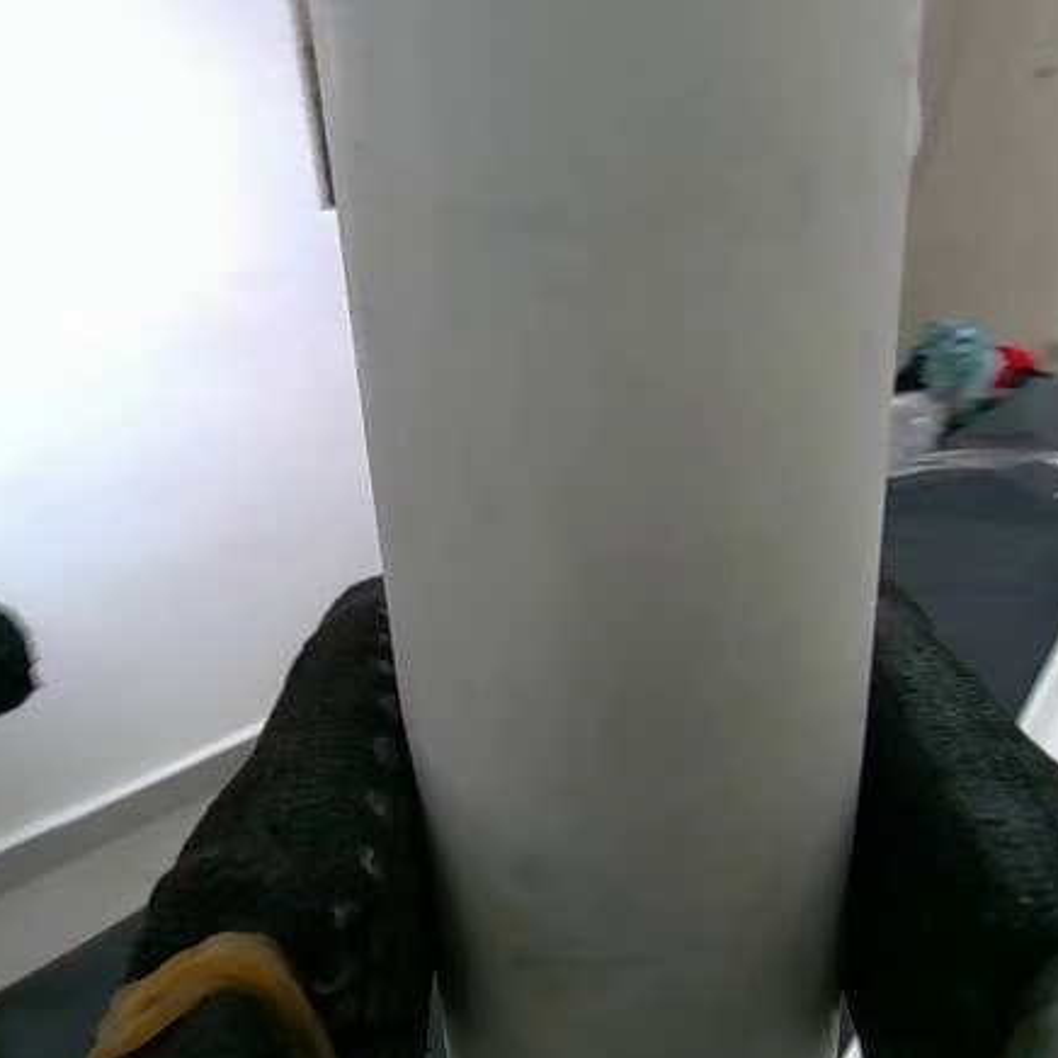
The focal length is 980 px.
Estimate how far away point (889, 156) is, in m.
0.056
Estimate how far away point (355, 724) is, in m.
0.069
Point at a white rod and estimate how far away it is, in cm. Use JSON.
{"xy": [622, 212], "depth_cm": 5.1}
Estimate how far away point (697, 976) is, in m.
0.064
